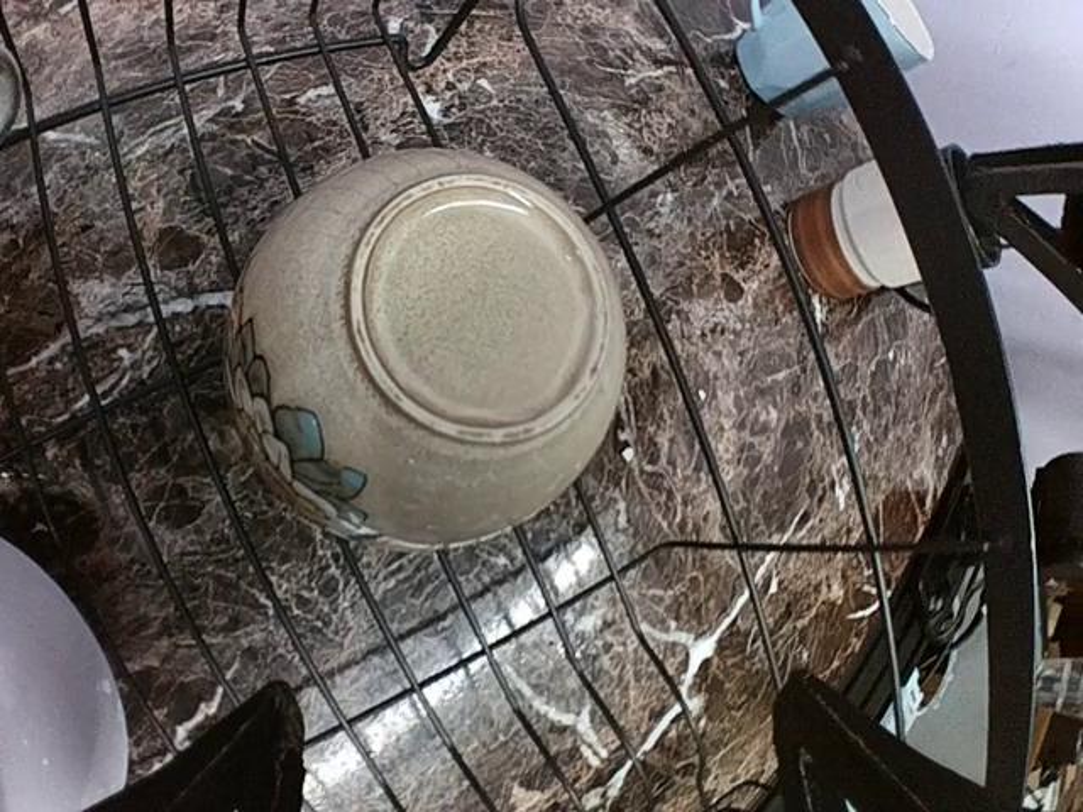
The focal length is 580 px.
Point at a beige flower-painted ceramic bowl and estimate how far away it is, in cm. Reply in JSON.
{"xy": [427, 339], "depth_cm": 11.1}
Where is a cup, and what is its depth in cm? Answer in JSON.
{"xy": [780, 54], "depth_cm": 27.5}
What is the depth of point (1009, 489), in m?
0.10
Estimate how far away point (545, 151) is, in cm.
23.5
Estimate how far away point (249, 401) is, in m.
0.12
